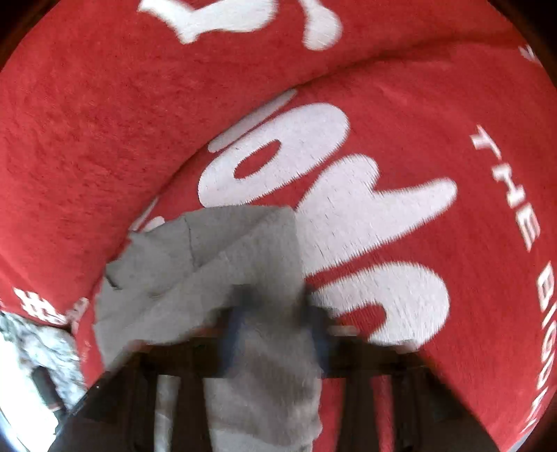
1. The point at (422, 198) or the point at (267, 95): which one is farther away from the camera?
point at (267, 95)
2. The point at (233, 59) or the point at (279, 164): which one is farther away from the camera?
point at (279, 164)
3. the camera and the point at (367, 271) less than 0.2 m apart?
yes
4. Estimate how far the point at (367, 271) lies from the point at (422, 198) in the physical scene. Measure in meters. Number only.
0.057
